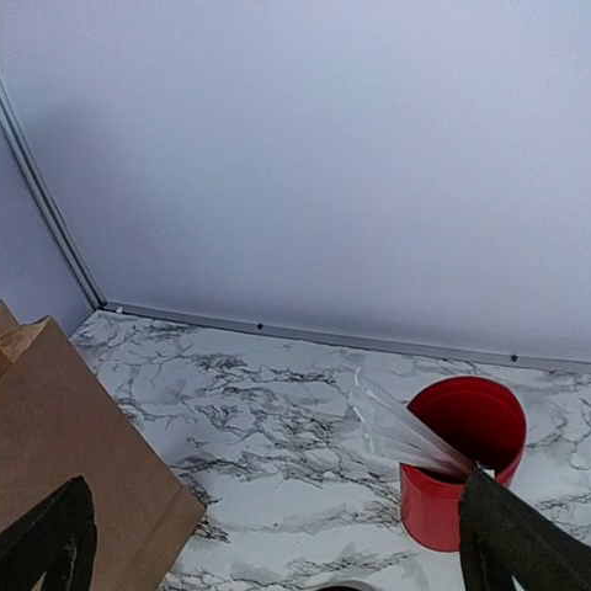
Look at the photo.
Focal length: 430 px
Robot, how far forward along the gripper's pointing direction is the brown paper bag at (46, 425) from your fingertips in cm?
~13.7 cm.
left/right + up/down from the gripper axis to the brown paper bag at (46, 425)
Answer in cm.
Left 16.4 cm; down 11.6 cm.
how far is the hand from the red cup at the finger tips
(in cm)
~30.7 cm.
